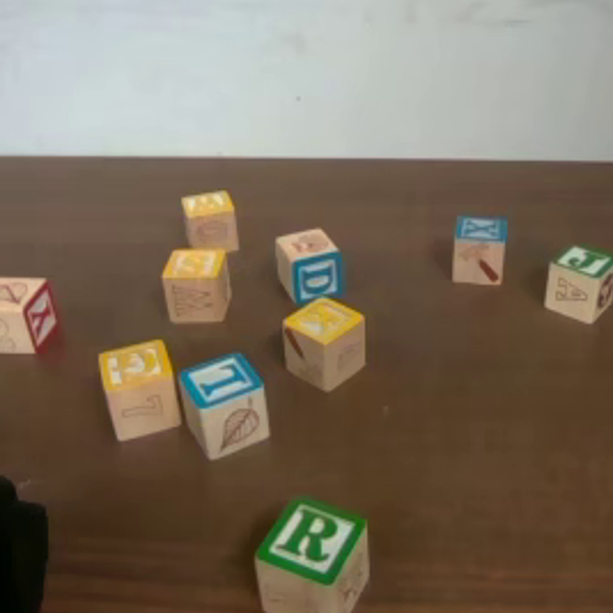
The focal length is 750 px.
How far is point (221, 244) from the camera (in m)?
0.484
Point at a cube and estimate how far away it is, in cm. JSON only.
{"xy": [322, 331], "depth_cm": 36.4}
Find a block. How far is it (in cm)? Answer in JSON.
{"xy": [313, 559], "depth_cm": 25.2}
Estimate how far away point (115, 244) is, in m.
0.503
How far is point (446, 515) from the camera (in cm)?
30.6
